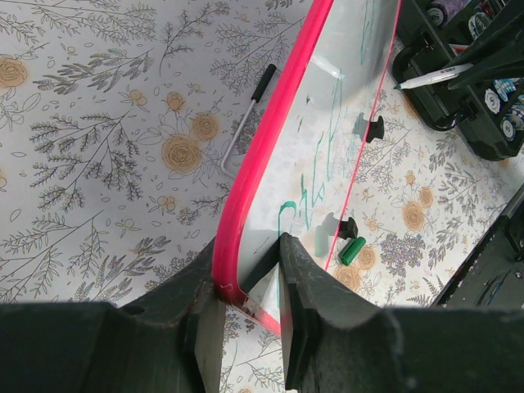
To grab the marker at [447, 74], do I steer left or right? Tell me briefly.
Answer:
The marker at [447, 74] lies to the gripper's right.
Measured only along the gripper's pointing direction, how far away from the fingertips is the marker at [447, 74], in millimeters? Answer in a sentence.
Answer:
Counting only the direction the gripper points, the marker at [447, 74] is ahead of the jaw tips by 219 millimeters.
